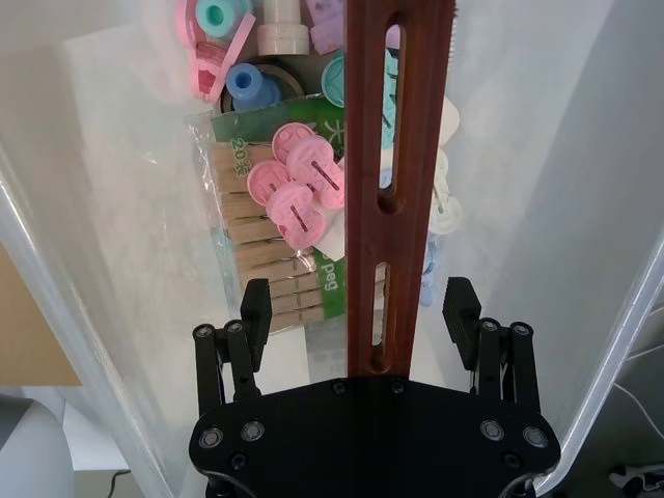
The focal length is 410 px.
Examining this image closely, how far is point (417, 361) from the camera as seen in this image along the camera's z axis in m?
0.31

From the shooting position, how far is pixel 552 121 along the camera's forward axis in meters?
0.24

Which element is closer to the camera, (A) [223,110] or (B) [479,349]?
(B) [479,349]

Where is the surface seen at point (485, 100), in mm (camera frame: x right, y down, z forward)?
(91, -88, 239)

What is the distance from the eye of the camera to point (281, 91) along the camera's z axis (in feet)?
0.79

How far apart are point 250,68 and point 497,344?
18.6 centimetres

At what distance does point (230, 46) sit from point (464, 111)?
0.454 ft

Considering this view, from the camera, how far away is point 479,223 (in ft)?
0.92

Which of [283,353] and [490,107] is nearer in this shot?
[490,107]

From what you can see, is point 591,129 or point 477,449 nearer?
point 477,449

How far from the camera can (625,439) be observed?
53.88 inches

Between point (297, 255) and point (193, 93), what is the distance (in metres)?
0.12

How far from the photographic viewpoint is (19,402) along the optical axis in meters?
0.46

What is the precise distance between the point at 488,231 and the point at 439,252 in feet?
0.12

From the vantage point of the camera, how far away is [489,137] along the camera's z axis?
0.25 metres

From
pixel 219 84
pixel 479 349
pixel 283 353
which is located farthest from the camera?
pixel 283 353

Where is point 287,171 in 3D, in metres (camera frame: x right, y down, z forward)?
(-0.024, -0.044, 0.232)

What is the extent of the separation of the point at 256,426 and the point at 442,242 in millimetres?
208

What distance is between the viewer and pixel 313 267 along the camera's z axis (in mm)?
277

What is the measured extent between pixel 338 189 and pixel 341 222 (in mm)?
24

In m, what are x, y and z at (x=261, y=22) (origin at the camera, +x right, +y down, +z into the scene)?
(-0.037, -0.124, 0.220)

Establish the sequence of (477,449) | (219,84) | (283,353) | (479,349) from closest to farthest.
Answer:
(477,449) < (479,349) < (219,84) < (283,353)

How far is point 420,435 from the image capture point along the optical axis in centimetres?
10.8
